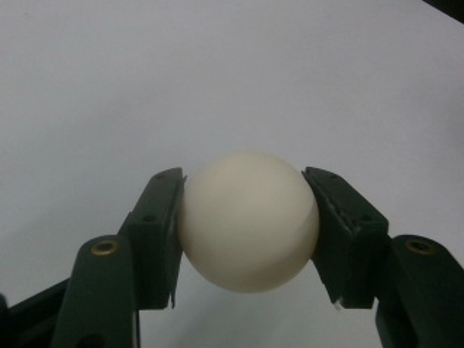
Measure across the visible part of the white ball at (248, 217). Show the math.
Physical span: about 3.7 cm
Opposite edges: (248, 152), (248, 292)
Span in the image = 292 - 152 = 140 px
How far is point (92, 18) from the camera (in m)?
0.25
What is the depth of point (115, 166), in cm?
18.7
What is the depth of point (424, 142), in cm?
24.9
